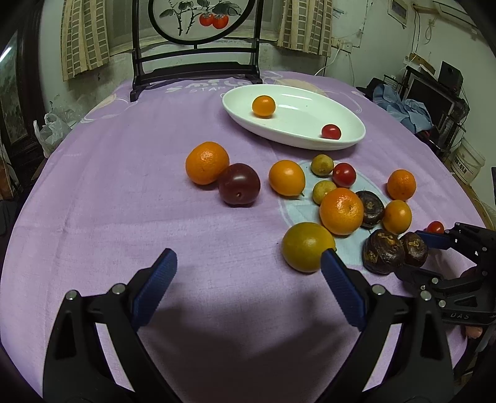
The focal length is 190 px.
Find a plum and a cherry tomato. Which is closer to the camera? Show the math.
Plum: at (238, 184), depth ≈ 16.3 cm
Cherry tomato: at (331, 132), depth ≈ 25.0 cm
Compare the depths: 16.3 < 25.0
Closer to the camera: plum
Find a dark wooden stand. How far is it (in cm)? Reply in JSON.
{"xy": [198, 68], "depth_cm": 43.8}
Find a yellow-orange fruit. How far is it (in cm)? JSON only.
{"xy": [306, 246], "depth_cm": 12.4}
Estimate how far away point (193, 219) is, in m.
0.17
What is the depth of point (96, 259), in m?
0.12
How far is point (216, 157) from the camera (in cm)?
17.5
